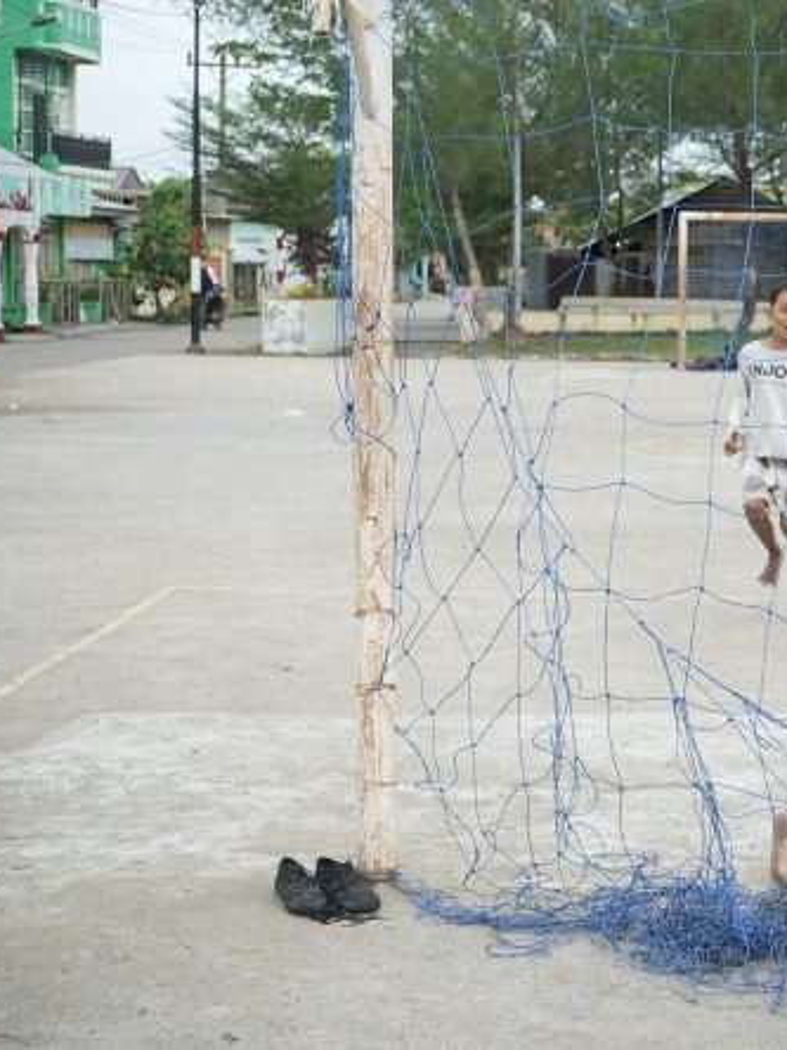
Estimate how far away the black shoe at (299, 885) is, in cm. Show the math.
Edge pixels: (280, 858), (323, 922)
Actual size parallel to the image plane: about 20.0 cm
Size in the image = sqrt((323 - 280)^2 + (922 - 858)^2) = 77 px
Focal length: about 2040 px
Depth = focal length * actual size / size in the image = 2040 * 20.0 / 77 = 529.9 cm
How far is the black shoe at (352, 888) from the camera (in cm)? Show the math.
Edge pixels: (327, 857), (364, 917)
Actual size parallel to the image plane: about 18.6 cm
Size in the image = sqrt((364 - 327)^2 + (917 - 857)^2) = 70 px
Depth = focal length * actual size / size in the image = 2040 * 18.6 / 70 = 542.1 cm
